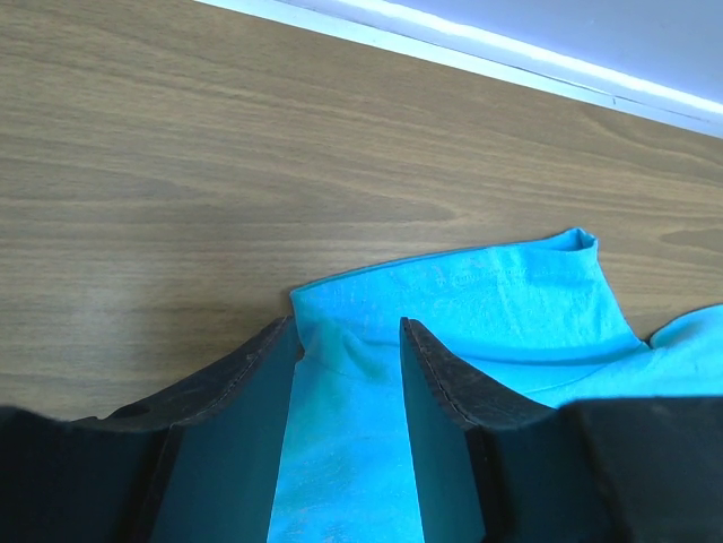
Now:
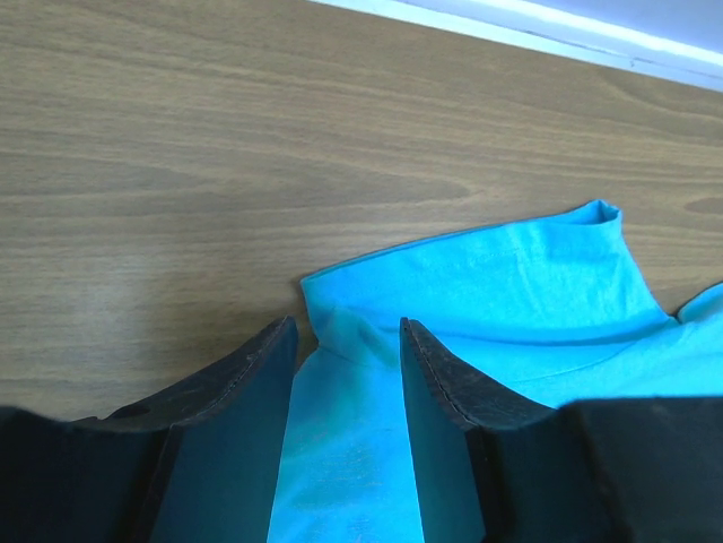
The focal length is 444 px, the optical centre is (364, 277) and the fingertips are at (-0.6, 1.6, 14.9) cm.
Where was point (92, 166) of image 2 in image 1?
[98, 176]
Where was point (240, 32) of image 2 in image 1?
[245, 57]
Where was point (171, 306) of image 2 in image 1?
[166, 310]
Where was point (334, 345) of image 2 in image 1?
[319, 355]
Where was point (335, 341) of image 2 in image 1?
[320, 351]
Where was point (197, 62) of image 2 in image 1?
[203, 83]
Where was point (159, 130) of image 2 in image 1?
[164, 145]
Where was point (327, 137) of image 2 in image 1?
[322, 158]
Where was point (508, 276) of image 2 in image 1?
[489, 296]
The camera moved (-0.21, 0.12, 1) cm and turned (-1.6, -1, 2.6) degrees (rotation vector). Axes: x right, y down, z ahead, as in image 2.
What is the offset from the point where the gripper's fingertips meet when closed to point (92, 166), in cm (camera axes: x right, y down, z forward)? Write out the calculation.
Same point in image 1: (98, 176)
Lens distortion: small, but the shift is too small to rely on once the turn is undone
Depth by eye ≈ 15.1 cm
Right of the camera ≈ -9.4 cm
Down from the camera ≈ -3.8 cm
Offset = (right, down, depth) − fingertips = (-9.4, -3.8, 15.1) − (-0.6, 1.6, 14.9) = (-8.8, -5.4, 0.2) cm
Would closing now pinch that exact spot? no
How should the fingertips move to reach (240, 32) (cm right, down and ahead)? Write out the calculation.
Same point in image 1: (245, 57)
Lens distortion: small, but the shift is too small to rely on once the turn is undone
Depth by eye ≈ 16.8 cm
Right of the camera ≈ -4.8 cm
Down from the camera ≈ -9.4 cm
Offset = (right, down, depth) − fingertips = (-4.8, -9.4, 16.8) − (-0.6, 1.6, 14.9) = (-4.2, -11.0, 1.9) cm
Would closing now pinch that exact spot? no
